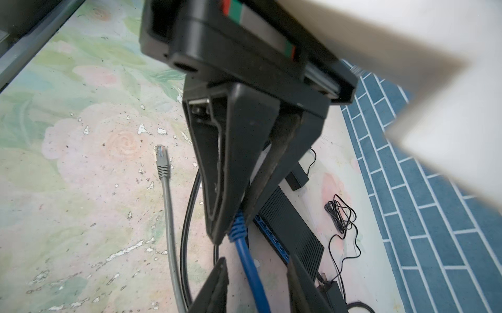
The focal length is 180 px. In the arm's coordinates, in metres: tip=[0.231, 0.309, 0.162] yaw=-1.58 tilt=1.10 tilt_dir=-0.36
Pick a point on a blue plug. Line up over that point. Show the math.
Blue plug: at (239, 226)
Going straight down, the gripper lands at: (180, 270)
Gap right in the picture ≈ -0.011 m (measured in the arm's xy plane; from this camera angle, the point appears right of the landing spot)
Gap up in the picture ≈ 0.017 m
Picture right, in the arm's axes = (cos(yaw), sin(yaw)) = (cos(-1.58), sin(-1.58)) = (-0.009, -1.000)
Picture up, in the arm's axes = (-sin(yaw), cos(yaw)) = (1.000, -0.009)
Move = gap right × picture right + gap up × picture up = -0.011 × (-0.009, -1.000) + 0.017 × (1.000, -0.009) = (0.017, 0.011) m
Target = tip + move = (0.231, 0.309) + (0.017, 0.011) = (0.248, 0.320) m
Length of the move = √(0.017² + 0.011²) = 0.02025 m
Lined up before moving (within 0.02 m)? 0.02025 ≥ 0.02, so no
